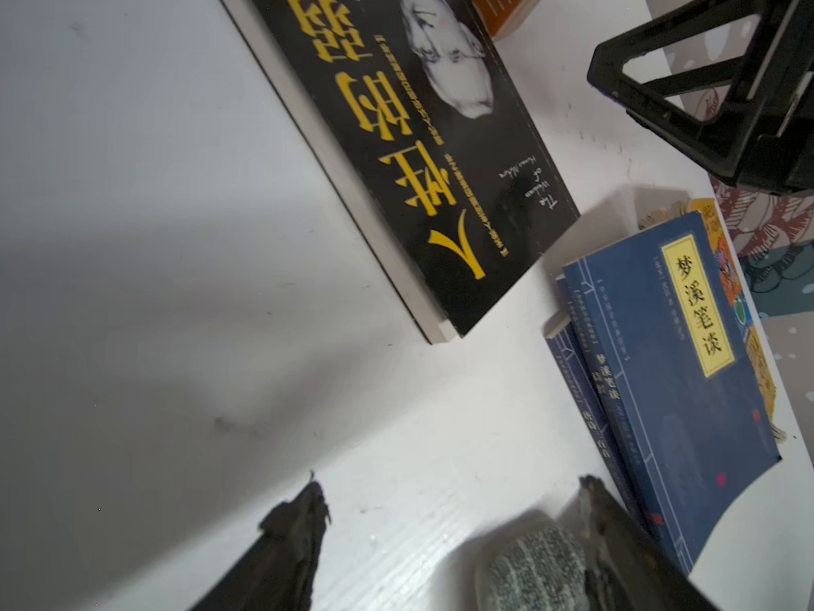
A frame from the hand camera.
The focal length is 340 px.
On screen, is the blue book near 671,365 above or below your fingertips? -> Above
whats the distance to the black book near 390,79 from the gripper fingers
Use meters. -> 0.174 m
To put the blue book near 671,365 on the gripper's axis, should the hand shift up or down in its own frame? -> Down
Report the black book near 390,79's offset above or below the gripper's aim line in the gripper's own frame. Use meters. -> 0.103 m up
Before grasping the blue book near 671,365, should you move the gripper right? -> Yes
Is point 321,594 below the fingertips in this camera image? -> Yes
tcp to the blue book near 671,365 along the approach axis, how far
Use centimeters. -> 12.1 cm
